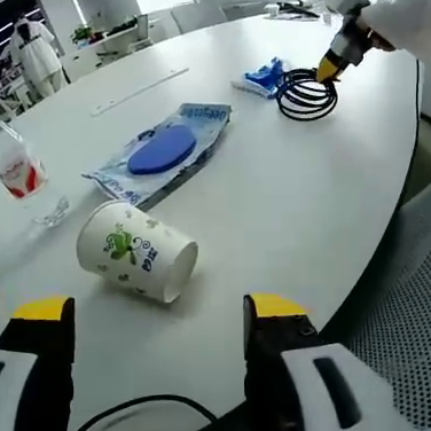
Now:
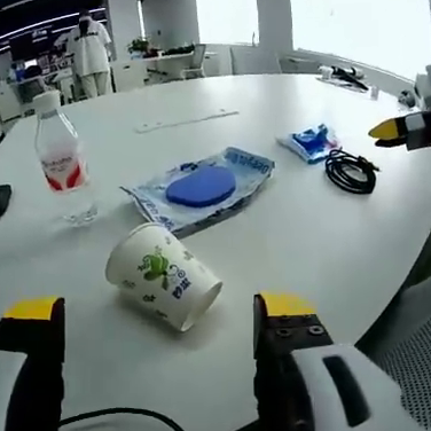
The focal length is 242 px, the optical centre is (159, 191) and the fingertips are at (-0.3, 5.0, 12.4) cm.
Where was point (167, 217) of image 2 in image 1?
[132, 191]
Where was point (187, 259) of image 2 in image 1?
[151, 228]
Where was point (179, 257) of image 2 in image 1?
[142, 228]
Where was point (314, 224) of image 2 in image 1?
[285, 157]
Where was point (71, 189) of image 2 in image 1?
[33, 192]
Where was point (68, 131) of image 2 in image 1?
[13, 138]
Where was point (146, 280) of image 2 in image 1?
[114, 260]
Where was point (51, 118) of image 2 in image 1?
out of view
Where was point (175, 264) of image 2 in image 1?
[139, 236]
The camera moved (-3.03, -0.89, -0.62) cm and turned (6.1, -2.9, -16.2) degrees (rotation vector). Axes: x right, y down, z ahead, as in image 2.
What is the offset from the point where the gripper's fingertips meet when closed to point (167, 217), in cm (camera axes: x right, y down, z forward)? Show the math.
In image 1: (132, 191)
Lens distortion: small
Corrected for the turn = (132, 191) rotated by (-6.1, 2.9, 16.2) degrees = (142, 211)
Shift in x = 142 - 167 = -25 px
Pixels from centre = 142 - 159 = -17 px
Depth = (focal length * move right - pixels from centre * move ahead) / shift = (242 * (-3.03) - (-17) * (-0.62)) / (-25) = (-733.26 - 10.54) / (-25) = -743.8 / (-25) = 29.8 cm
Right of the camera = (x - centre x) * depth / focal length = (167 - 159) * 29.8 / 242 = 1.0 cm
Down from the camera = (y - centre y) * depth / focal length = (217 - 191) * 29.8 / 242 = 3.2 cm
From the fingertips = (right, down, depth) - fingertips = (1.0, 3.2, 29.8) - (-0.3, 5.0, 12.4) = (1.3, -1.8, 17.4) cm
Is that point where the fingertips would close? no
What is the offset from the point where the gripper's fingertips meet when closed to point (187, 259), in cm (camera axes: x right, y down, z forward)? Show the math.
In image 1: (151, 228)
Lens distortion: small
Corrected for the turn = (151, 228) rotated by (-6.1, 2.9, 16.2) degrees = (149, 252)
Shift in x = 149 - 187 = -38 px
Pixels from centre = 149 - 159 = -10 px
Depth = (focal length * move right - pixels from centre * move ahead) / shift = (242 * (-3.03) - (-10) * (-0.62)) / (-38) = (-733.26 - 6.2) / (-38) = -739.46 / (-38) = 19.5 cm
Right of the camera ≈ 2.3 cm
Down from the camera ≈ 5.6 cm
From the fingertips = (right, down, depth) - fingertips = (2.3, 5.6, 19.5) - (-0.3, 5.0, 12.4) = (2.6, 0.6, 7.1) cm
Is that point where the fingertips would close? no
